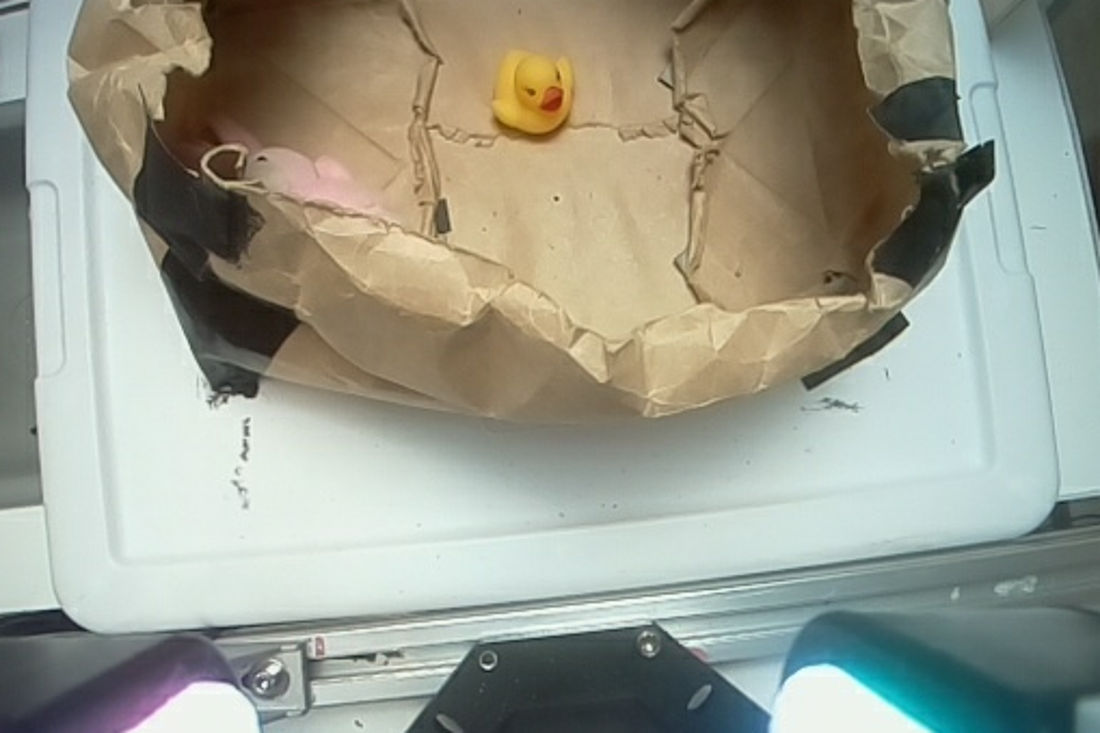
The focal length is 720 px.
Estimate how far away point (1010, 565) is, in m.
0.291
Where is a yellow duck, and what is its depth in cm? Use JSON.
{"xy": [534, 91], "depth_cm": 28.9}
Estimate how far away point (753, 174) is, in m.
0.289
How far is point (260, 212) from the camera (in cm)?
18.1
